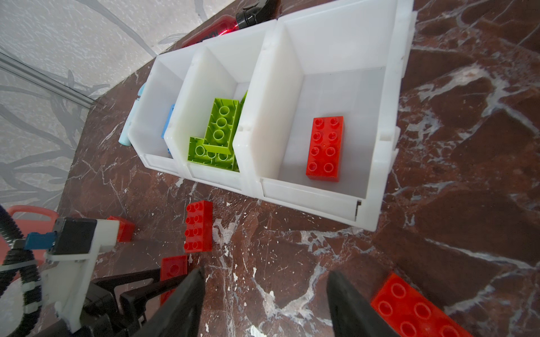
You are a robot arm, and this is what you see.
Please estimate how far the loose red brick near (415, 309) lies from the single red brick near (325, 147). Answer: 5.5 in.
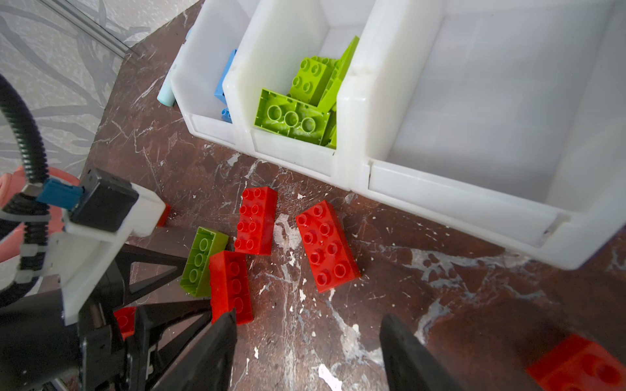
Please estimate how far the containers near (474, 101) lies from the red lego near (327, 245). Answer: 6.0 in.
